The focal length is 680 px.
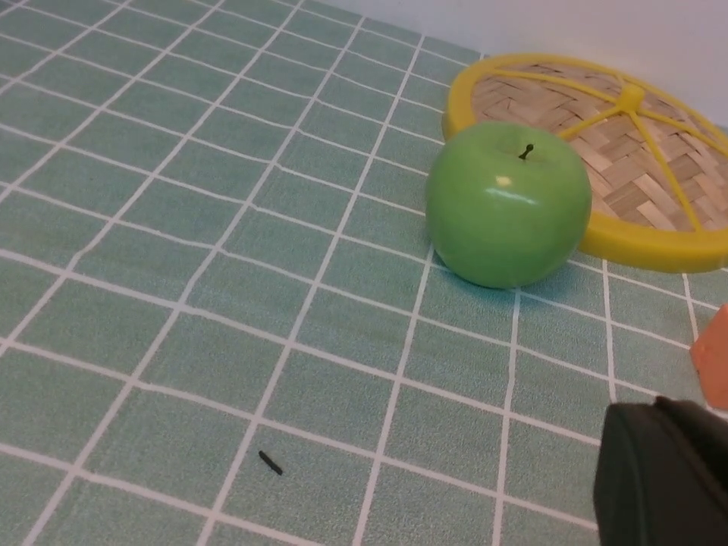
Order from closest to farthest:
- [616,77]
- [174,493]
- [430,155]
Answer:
[174,493] < [430,155] < [616,77]

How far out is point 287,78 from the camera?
0.436 metres

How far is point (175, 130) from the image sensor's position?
1.222 ft

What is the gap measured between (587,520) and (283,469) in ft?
0.381

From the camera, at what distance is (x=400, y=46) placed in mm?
508

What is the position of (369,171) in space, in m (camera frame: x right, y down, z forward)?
(0.003, -0.057, 0.386)

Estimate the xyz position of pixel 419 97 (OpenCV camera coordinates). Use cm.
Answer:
(3.8, -11.8, 46.1)

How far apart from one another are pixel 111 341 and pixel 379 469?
11.2cm

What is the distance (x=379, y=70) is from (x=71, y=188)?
0.763 ft

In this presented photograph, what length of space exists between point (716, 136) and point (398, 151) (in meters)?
0.231

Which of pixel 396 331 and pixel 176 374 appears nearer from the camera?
pixel 176 374

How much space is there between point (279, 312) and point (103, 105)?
16.7cm

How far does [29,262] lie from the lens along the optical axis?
11.18 inches

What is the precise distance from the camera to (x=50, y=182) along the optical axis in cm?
32.1

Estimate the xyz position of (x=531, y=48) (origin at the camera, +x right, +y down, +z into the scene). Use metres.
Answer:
(0.127, -0.171, 0.519)

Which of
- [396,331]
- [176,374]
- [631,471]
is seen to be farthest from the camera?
[396,331]

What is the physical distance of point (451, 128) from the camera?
0.414 metres

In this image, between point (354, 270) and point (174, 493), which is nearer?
point (174, 493)

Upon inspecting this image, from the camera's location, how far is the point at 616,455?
10.6 cm

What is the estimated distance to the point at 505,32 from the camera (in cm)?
51.5

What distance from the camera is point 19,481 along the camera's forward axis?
0.219 metres

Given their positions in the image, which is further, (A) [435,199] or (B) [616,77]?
(B) [616,77]

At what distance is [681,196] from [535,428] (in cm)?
20.1
